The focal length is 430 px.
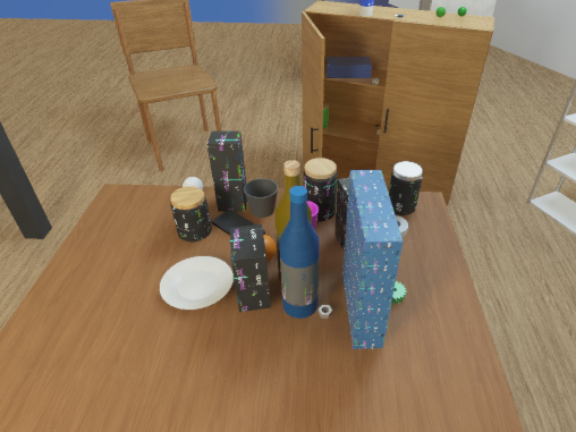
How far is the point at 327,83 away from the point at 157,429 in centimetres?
204.4

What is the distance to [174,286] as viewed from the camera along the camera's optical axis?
38.68 inches

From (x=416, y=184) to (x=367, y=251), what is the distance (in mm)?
489

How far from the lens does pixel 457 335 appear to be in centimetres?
86.0

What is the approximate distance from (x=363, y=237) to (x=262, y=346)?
33.2 centimetres

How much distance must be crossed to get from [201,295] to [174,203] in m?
0.231

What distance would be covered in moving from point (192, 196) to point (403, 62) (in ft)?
4.442

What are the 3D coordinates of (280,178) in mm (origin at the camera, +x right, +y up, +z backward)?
(-42, 222, -2583)

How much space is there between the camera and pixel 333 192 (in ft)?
3.633

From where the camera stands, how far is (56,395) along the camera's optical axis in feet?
2.615

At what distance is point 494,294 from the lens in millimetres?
1836

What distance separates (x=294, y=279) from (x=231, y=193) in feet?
1.329

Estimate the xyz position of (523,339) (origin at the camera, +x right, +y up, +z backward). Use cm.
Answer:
(92.9, -48.8, -165.1)

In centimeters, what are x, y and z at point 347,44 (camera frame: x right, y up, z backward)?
(30.9, 88.6, -224.1)

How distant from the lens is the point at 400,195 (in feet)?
3.684

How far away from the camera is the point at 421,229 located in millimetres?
1118

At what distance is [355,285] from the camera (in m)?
0.787

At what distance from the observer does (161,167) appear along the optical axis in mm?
2656
